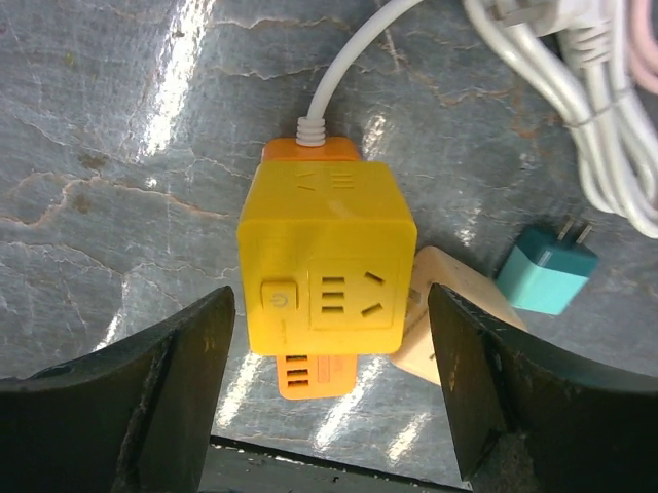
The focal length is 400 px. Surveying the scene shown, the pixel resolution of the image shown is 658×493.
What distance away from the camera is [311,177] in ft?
0.52

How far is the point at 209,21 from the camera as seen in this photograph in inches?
6.85

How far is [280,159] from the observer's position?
177 millimetres

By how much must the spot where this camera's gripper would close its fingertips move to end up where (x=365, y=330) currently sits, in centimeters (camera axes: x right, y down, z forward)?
(1.3, 1.2, 0.2)

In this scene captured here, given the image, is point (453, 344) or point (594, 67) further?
point (594, 67)

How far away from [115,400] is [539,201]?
236 millimetres

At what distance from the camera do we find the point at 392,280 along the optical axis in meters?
0.14

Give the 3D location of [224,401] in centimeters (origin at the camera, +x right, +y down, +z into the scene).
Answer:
(-8.1, 11.3, 29.6)

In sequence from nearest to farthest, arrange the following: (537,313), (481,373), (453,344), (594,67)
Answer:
(481,373), (453,344), (594,67), (537,313)

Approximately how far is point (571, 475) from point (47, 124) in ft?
0.77

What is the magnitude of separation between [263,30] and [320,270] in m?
0.12

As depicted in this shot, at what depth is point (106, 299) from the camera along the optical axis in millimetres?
241

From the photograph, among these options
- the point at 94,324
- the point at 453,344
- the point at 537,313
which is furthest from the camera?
the point at 537,313

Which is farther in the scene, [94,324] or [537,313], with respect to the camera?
[537,313]

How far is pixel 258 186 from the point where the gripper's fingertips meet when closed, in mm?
50

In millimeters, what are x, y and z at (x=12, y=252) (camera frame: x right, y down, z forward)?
(-177, 2, 219)

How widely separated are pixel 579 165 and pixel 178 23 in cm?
21.3

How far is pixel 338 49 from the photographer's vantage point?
0.607 feet

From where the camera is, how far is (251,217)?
130mm

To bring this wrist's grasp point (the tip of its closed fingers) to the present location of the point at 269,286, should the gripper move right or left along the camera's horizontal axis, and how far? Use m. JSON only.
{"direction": "left", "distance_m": 0.020}

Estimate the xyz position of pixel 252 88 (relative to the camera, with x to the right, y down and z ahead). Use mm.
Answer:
(-39, -75, 190)

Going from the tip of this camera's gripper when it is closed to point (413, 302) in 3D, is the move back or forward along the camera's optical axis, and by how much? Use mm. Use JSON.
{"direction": "forward", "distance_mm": 71}

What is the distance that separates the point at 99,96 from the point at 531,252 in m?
0.24

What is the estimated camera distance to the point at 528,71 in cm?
17.9

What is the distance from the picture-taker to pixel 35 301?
237 mm

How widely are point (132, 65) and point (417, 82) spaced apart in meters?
0.13
